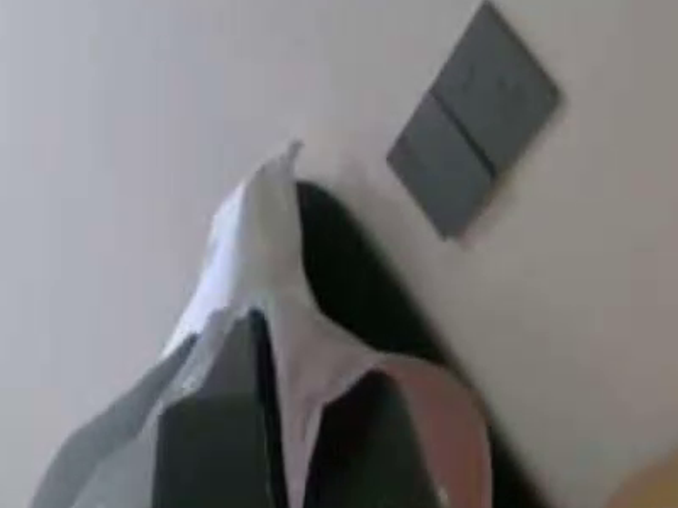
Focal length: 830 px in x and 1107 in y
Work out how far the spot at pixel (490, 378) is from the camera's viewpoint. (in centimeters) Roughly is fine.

87 centimeters

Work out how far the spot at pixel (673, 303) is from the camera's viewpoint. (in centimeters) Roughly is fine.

72 centimeters

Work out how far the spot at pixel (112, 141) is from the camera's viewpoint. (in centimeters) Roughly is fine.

114 centimeters

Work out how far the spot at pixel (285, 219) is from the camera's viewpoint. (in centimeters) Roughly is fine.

86 centimeters

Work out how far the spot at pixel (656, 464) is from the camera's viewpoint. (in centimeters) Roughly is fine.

76 centimeters

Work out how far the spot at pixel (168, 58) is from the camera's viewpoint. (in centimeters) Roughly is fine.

100 centimeters

